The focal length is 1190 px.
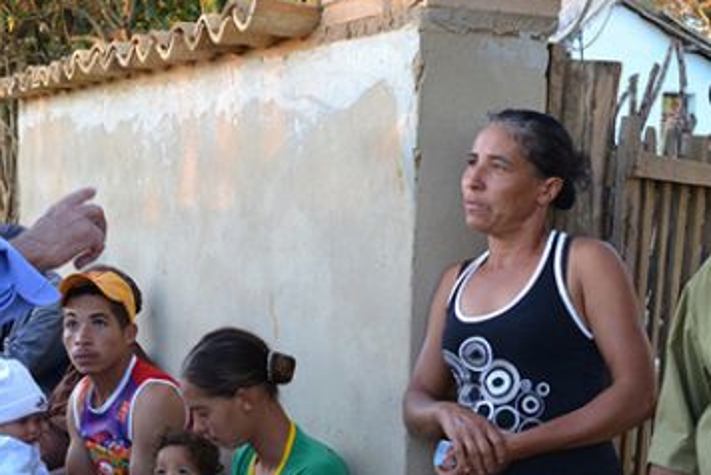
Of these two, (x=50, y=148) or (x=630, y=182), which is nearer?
(x=630, y=182)

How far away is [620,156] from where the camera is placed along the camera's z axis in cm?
322

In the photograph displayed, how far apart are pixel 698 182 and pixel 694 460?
4.72 feet

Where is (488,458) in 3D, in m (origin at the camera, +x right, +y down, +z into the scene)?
(0.29, 0.47, 2.53)

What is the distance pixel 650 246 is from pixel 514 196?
84 centimetres

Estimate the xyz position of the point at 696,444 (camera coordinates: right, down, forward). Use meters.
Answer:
(0.64, 0.39, 2.23)

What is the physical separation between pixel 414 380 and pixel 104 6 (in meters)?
5.55

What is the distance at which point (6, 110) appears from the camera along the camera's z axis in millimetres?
8453

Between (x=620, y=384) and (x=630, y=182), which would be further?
(x=630, y=182)

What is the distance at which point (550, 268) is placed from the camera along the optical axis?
2.65 m

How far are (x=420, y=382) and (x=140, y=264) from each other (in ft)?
7.79

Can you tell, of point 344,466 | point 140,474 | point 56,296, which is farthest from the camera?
point 140,474

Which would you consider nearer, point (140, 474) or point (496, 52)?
point (496, 52)

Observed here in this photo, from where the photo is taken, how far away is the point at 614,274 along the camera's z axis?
263 cm

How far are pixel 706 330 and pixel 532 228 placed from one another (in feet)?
1.97

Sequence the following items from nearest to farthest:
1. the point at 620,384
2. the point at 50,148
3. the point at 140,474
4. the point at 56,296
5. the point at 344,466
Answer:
the point at 56,296, the point at 620,384, the point at 344,466, the point at 140,474, the point at 50,148

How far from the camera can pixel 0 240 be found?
2.06 meters

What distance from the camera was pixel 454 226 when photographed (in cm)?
297

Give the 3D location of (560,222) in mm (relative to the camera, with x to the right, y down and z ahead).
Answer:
(544, -39, 3164)

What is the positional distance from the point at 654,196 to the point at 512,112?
82 cm

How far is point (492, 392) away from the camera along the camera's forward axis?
2.64 metres

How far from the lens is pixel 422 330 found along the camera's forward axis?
293cm

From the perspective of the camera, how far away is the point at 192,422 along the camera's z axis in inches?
129
